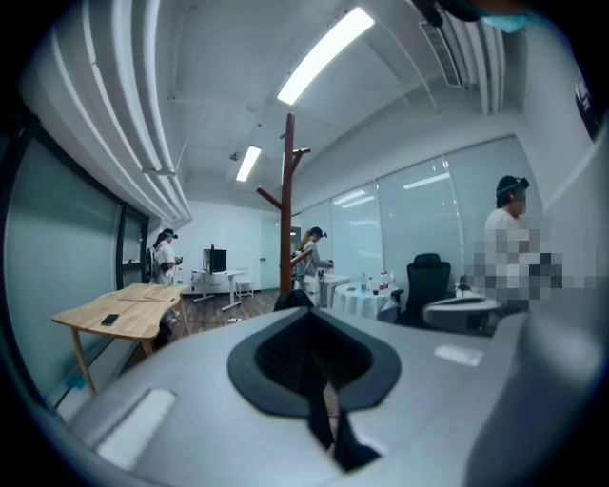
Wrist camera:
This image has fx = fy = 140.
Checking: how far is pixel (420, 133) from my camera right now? ~1.70 metres
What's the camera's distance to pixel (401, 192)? ~2.04 metres
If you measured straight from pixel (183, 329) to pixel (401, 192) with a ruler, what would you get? ~4.15 metres
